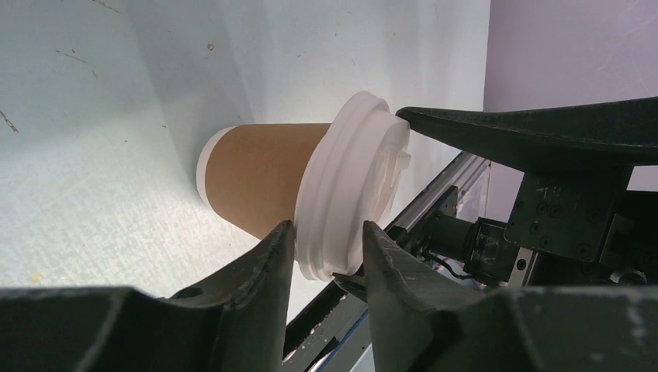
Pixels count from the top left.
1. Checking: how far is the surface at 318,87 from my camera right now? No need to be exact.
around 28 cm
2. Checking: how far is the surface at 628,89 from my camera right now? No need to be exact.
around 54 cm
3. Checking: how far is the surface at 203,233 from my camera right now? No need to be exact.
around 23 cm
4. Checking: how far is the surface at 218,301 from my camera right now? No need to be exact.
around 6 cm
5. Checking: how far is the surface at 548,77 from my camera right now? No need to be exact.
around 60 cm
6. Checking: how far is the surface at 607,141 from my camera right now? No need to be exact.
around 11 cm
